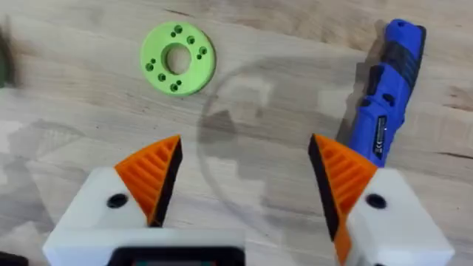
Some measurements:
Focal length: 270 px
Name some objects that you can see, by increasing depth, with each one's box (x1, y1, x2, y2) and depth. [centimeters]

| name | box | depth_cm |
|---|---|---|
| blue cordless screwdriver | [349, 19, 426, 167] | 30.6 |
| green plastic ring | [140, 21, 215, 96] | 32.4 |
| dark green object | [0, 35, 13, 88] | 34.9 |

